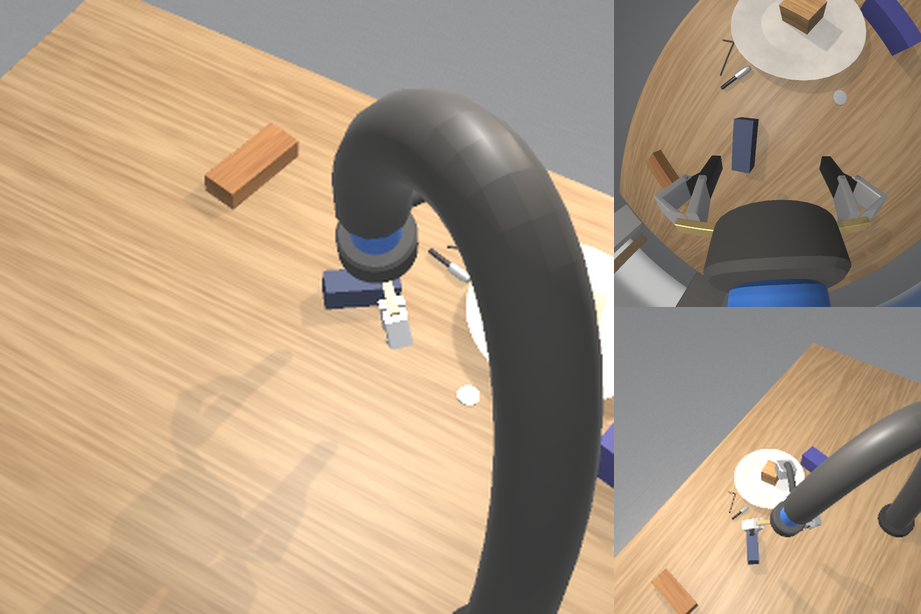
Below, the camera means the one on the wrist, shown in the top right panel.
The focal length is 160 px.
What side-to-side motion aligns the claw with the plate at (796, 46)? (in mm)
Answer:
38 mm to the right
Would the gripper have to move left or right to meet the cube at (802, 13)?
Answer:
right
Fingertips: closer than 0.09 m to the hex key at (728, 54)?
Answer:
nope
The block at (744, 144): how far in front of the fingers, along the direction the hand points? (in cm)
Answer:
about 6.6 cm
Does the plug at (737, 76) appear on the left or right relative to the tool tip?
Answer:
left
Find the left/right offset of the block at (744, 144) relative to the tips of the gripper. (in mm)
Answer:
36 mm to the left
